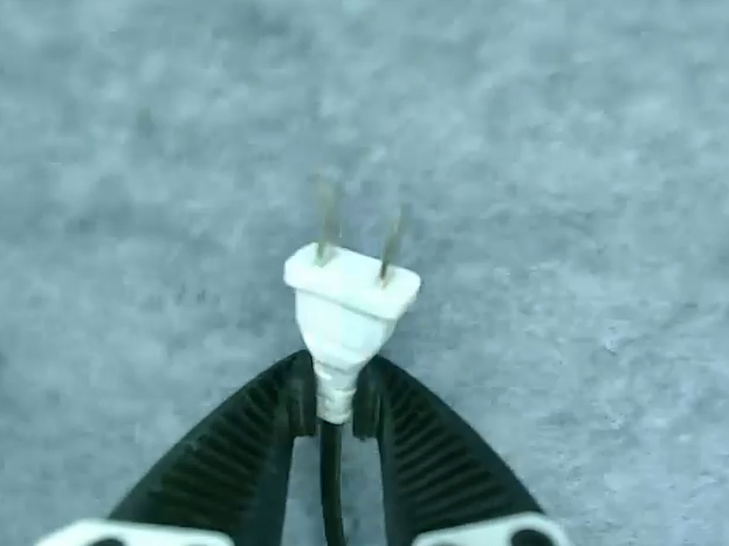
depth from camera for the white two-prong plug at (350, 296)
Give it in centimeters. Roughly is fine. The white two-prong plug at (350, 296) sits 10 centimeters from the camera.
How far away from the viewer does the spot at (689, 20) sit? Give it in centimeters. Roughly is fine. Measured from the camera, the spot at (689, 20) is 8 centimeters away.
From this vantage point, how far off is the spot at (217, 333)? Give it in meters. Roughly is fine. From where the picture was taken, the spot at (217, 333) is about 0.12 meters away.
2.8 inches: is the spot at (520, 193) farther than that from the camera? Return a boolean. True
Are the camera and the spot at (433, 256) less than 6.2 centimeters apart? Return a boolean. False
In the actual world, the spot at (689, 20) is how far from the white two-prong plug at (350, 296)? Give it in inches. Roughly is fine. The distance separating the spot at (689, 20) and the white two-prong plug at (350, 296) is roughly 3 inches.
